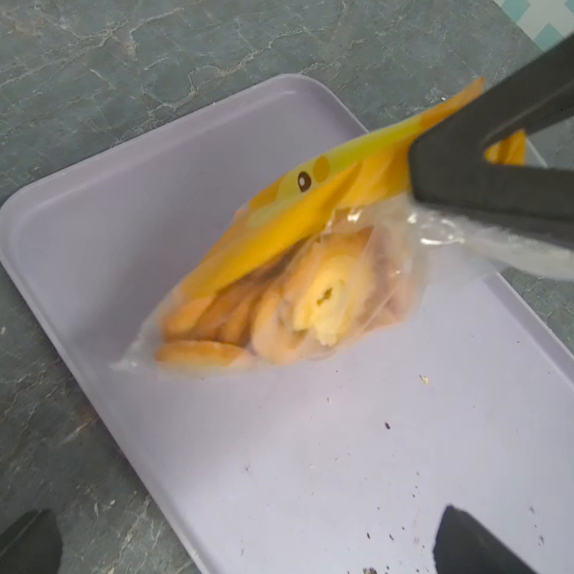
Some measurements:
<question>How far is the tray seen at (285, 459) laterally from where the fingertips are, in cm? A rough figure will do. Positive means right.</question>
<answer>2</answer>
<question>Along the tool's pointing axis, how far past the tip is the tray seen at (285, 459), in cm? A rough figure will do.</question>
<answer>10</answer>
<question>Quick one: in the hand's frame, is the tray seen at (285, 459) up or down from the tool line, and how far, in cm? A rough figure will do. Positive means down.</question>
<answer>8</answer>
